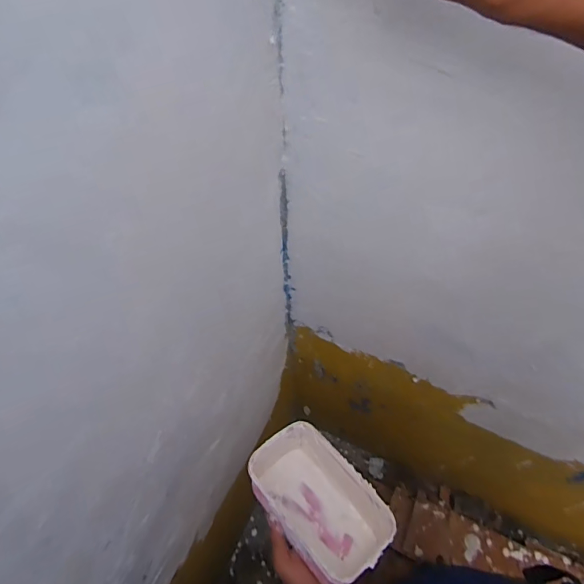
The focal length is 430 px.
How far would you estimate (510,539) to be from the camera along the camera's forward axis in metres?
1.394

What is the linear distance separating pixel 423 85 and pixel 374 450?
1.311 m

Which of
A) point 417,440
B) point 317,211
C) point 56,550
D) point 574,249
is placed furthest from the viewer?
point 417,440

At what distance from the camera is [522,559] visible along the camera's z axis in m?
1.355

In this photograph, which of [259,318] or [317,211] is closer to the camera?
[317,211]

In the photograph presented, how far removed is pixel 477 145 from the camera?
473 mm

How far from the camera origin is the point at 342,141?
1.767ft

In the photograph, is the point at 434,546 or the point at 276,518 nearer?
the point at 276,518

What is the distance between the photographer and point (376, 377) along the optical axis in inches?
40.45

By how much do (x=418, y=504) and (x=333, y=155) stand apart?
4.152 ft

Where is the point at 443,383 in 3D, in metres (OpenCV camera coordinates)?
(0.317, 0.190, 0.893)

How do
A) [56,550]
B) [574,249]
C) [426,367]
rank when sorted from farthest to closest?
[426,367]
[574,249]
[56,550]

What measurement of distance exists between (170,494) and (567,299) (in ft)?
2.133

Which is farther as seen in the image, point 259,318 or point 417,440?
point 417,440

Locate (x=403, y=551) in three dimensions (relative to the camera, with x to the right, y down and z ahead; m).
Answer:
(0.347, 0.801, 1.322)

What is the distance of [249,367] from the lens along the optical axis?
818 millimetres

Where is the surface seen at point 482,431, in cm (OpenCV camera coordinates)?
(45.5, 33.3, 102.4)

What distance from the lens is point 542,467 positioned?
1.016m

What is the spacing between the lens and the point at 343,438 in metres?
1.542

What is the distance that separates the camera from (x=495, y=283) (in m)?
0.629

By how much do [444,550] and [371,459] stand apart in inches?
13.36

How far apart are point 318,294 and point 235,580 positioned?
1003 millimetres

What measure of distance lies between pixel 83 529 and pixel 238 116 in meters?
0.452
